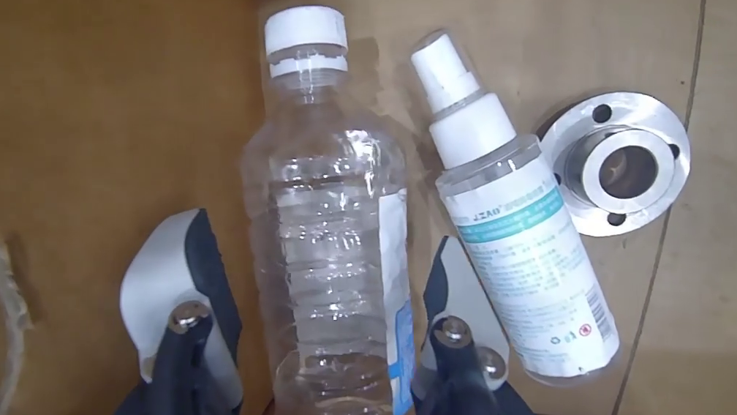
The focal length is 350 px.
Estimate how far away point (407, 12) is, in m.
0.14
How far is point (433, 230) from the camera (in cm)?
17.1
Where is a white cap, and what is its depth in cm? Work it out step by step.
Location: (469, 132)
Edge pixels: (427, 44), (483, 155)
Apparent size = sqrt((483 - 427)^2 + (155 - 44)^2) = 124 px
Physical size ≈ 4.5 cm
Depth = focal length * physical size / apparent size = 350 * 4.5 / 124 = 12.7 cm
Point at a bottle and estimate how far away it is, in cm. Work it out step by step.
Location: (499, 190)
Edge pixels: (426, 38), (587, 373)
Apparent size = sqrt((587 - 426)^2 + (373 - 38)^2) = 372 px
Physical size ≈ 13.8 cm
Depth = focal length * physical size / apparent size = 350 * 13.8 / 372 = 13.0 cm
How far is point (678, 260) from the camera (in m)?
0.14
